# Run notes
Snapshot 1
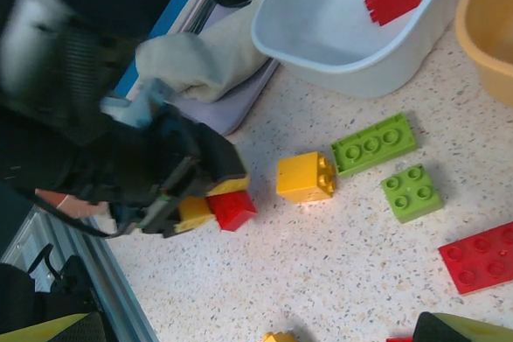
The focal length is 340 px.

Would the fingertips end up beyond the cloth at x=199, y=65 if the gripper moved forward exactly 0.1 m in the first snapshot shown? no
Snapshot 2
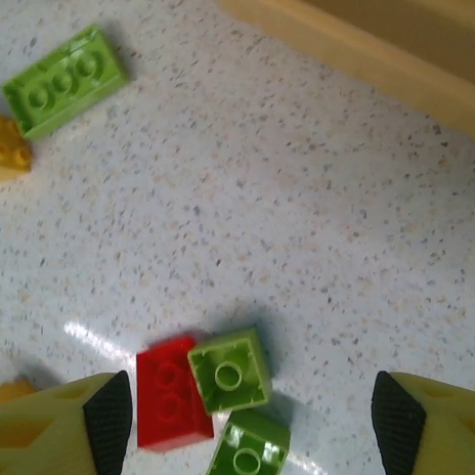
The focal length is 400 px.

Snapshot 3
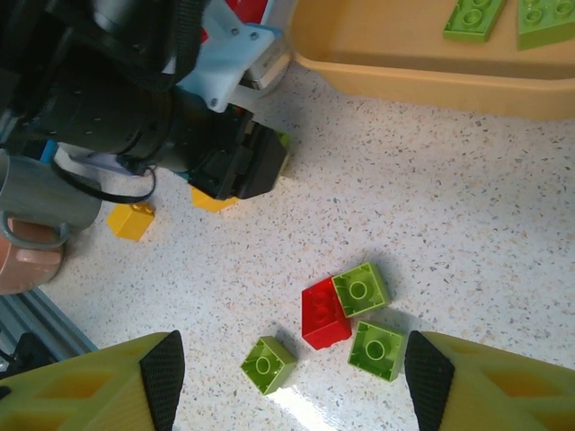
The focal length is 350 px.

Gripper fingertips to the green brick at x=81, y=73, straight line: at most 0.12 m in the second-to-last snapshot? no
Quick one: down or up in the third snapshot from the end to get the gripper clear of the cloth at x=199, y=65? down
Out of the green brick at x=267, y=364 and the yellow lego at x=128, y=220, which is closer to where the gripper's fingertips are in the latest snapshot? the green brick
